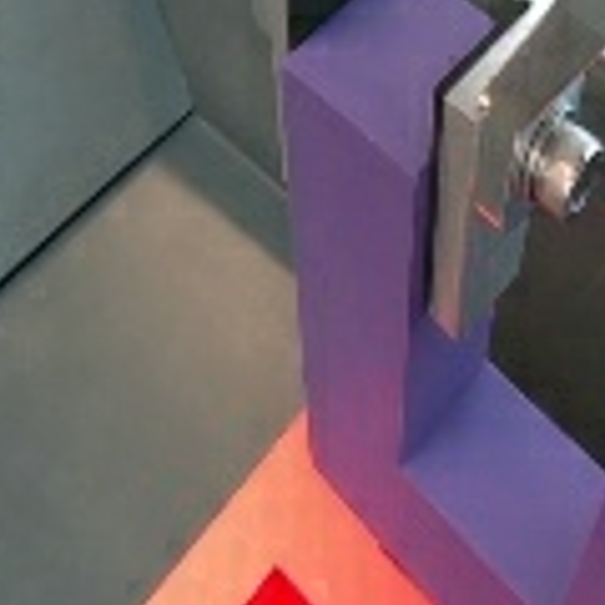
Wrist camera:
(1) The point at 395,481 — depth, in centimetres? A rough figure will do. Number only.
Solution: 18
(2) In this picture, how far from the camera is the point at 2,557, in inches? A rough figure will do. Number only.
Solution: 16
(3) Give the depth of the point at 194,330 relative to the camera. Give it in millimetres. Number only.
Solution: 475
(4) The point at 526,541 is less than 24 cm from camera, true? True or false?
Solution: True
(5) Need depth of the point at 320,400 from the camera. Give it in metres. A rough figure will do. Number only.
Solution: 0.19
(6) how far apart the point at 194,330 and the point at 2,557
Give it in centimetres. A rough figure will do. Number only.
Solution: 14
